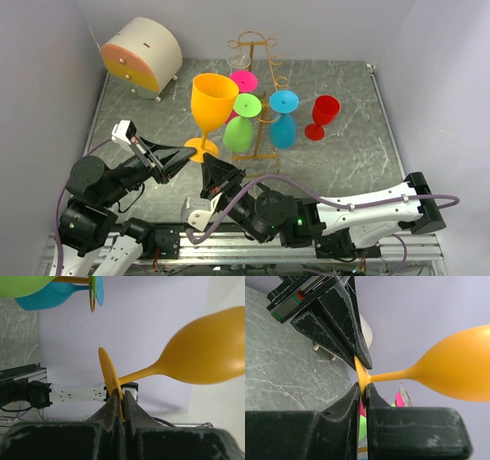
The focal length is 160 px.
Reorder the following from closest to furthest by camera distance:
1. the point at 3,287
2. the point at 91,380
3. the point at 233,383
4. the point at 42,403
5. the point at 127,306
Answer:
the point at 3,287, the point at 42,403, the point at 127,306, the point at 91,380, the point at 233,383

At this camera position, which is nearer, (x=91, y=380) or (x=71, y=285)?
(x=71, y=285)

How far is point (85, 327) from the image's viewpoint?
82.6 centimetres

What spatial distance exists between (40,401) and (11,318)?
1.037ft

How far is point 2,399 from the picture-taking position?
1.658 ft

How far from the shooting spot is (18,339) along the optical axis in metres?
0.611

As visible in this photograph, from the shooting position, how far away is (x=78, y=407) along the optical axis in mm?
903

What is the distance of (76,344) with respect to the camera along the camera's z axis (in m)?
0.838

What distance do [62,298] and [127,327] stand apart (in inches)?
20.98

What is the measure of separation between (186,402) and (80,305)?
0.811 m

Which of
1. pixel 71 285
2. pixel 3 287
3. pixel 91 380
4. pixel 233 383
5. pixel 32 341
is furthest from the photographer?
pixel 233 383

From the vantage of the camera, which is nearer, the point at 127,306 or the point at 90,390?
the point at 90,390

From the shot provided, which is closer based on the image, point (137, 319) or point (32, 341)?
point (32, 341)

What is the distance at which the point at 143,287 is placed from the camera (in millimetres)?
807

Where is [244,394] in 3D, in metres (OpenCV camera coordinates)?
(0.757, 0.161, 0.960)

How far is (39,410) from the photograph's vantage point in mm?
826

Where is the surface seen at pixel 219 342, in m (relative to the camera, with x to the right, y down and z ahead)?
(0.084, -0.022, 0.135)

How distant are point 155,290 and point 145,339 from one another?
255 millimetres

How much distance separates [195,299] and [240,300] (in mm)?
252

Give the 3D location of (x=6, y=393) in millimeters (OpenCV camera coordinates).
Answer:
(-383, 84, 518)

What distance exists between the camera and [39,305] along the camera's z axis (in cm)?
33.0

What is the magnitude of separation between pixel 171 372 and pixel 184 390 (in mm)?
859

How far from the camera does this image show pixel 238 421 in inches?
39.10
